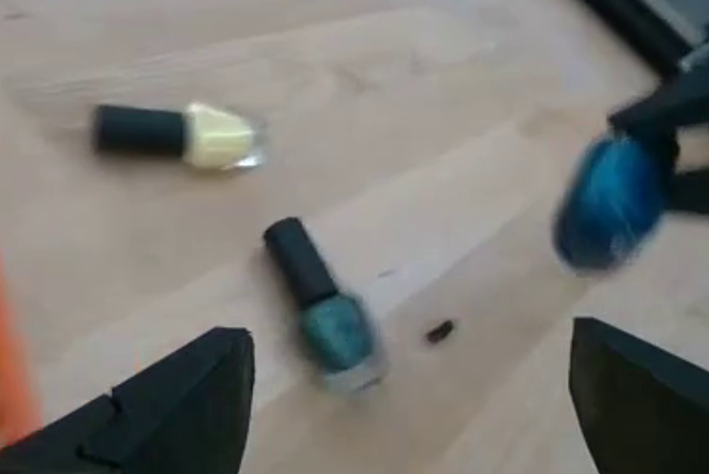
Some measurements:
What's the fingertip-to-target distance if the target is the yellow bottle at (177, 130)? Round it.
0.14 meters.
Is the gripper lined up with the green bottle at (322, 309) to within 0.02 meters? Yes or no?
No.
How far should the end effector advance along its axis to be level with the green bottle at (322, 309)? Round it.
0.08 meters.
